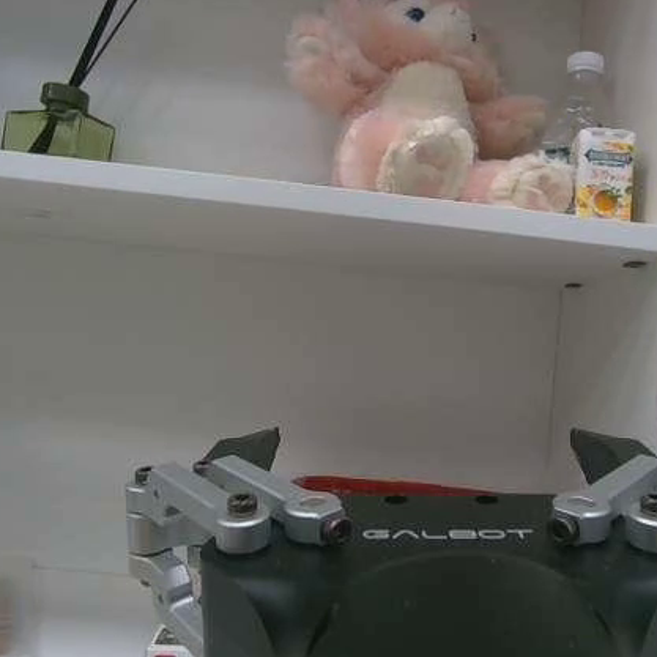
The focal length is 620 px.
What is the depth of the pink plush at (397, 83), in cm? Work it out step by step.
Real size ≈ 21.8 cm
Edges: (288, 71), (540, 100)
Size in the image = √((540 - 288)² + (100 - 71)²) = 254 px
Depth = focal length · real size / size in the image = 620 · 21.8 / 254 = 53.2 cm
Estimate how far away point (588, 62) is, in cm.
52.4
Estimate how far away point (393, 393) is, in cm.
61.0
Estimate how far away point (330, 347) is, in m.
0.611
